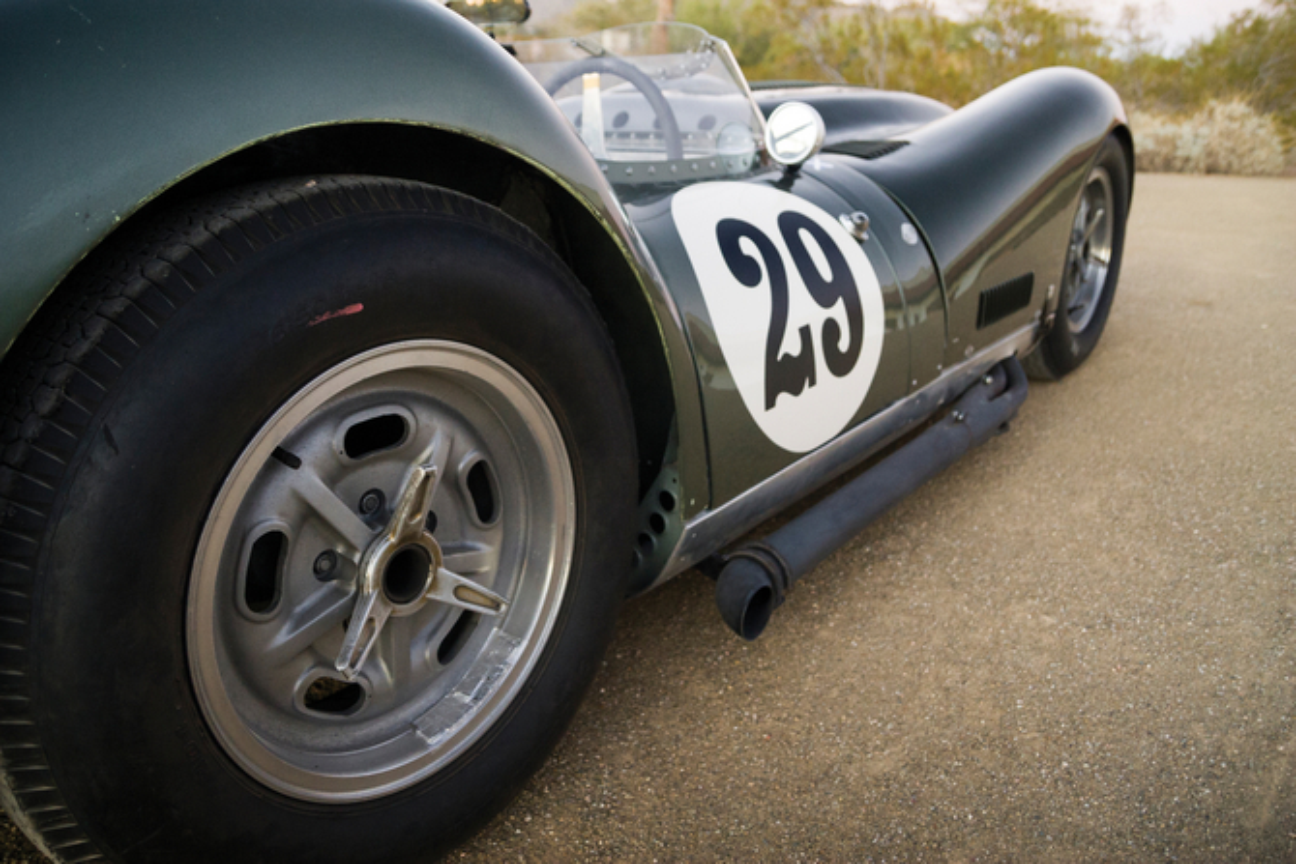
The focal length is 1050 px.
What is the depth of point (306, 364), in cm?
86.0
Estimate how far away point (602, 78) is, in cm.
159.2
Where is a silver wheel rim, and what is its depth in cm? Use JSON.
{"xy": [345, 549], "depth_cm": 98.2}
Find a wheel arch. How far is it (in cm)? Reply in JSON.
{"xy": [488, 188], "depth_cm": 109.2}
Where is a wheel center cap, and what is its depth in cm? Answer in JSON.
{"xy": [403, 571], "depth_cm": 101.8}
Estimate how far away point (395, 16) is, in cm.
93.4
